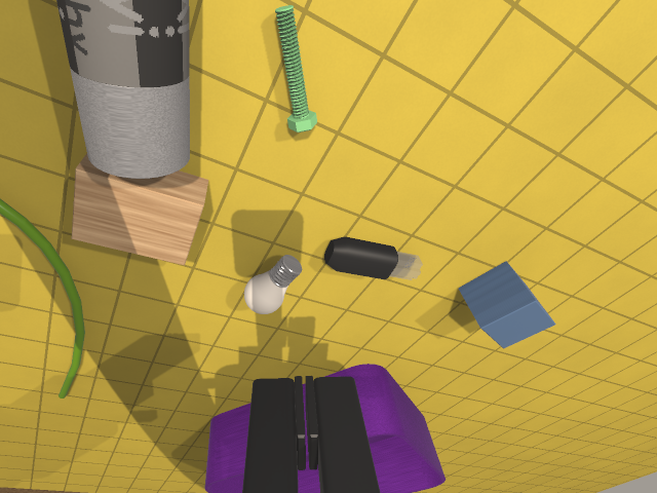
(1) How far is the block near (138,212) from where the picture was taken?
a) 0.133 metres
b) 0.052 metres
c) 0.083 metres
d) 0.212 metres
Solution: a)
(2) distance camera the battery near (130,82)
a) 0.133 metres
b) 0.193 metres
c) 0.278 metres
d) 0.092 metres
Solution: d)
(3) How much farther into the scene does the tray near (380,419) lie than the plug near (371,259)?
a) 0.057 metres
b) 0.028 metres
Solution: a)
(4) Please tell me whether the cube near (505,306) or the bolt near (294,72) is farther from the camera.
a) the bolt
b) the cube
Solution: b)
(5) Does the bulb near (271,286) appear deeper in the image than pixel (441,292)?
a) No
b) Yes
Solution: a)
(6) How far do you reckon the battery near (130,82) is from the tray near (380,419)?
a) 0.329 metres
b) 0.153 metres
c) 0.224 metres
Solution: c)
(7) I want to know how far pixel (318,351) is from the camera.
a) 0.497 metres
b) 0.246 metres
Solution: b)
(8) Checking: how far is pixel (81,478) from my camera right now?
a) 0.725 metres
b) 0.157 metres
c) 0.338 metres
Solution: c)
